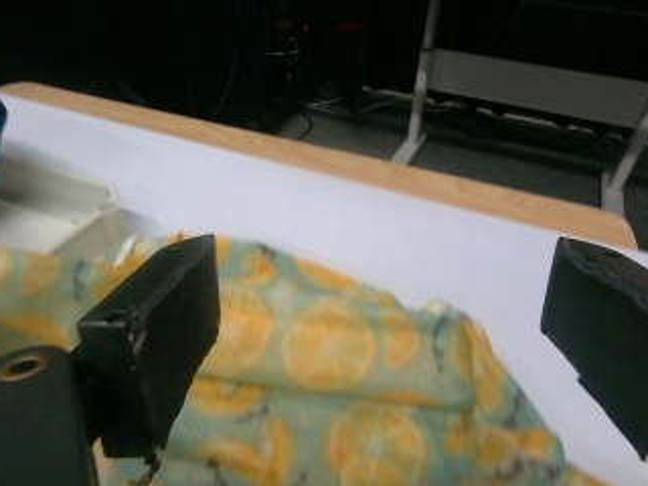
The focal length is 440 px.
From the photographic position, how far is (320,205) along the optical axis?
38.8cm

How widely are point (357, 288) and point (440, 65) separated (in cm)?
150.7

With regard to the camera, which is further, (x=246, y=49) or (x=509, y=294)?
(x=246, y=49)

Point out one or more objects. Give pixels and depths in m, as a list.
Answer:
- crumpled cloth bag (314, 375): 0.228 m

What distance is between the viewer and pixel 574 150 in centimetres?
177.9

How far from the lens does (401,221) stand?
1.226ft

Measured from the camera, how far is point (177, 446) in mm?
211

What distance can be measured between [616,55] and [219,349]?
164.7 cm

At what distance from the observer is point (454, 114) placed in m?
2.009

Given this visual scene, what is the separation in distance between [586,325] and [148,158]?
43.7 cm

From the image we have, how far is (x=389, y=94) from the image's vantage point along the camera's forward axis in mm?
2033

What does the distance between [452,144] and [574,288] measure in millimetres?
1821

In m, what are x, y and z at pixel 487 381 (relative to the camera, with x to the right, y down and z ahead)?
(0.072, 0.061, 0.191)

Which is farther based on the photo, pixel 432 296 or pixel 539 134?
pixel 539 134

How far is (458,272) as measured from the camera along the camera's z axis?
0.328 m

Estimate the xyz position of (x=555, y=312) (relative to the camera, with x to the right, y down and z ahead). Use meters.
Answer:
(0.049, 0.015, 0.091)

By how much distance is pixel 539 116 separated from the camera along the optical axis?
6.266ft

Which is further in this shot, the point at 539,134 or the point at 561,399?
the point at 539,134
